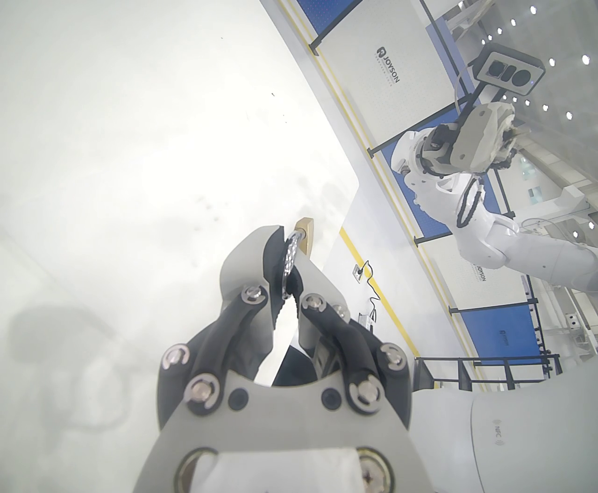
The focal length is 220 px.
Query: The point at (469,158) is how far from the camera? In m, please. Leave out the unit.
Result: 0.197
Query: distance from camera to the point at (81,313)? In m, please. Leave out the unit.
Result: 0.168
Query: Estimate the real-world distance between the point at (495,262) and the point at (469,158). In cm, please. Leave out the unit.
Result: 40.3
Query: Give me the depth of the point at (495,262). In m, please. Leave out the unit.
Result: 0.463
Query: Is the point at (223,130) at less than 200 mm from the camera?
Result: no
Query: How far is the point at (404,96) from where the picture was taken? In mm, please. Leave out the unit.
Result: 2391
